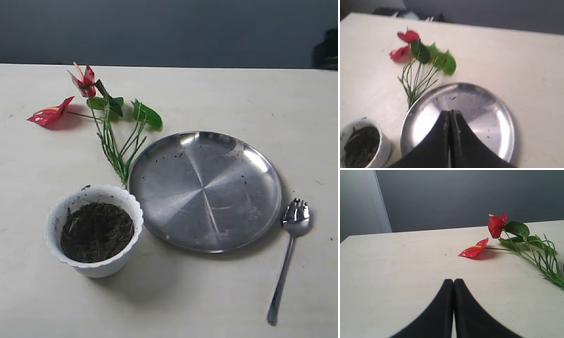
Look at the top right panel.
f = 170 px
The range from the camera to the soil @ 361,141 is 38cm.
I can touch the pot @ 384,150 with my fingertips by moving 14cm left, 21cm down and 19cm forward.
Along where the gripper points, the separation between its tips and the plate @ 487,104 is 27cm.
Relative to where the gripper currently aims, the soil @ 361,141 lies 19cm left and 19cm down.
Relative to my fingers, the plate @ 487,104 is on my right.
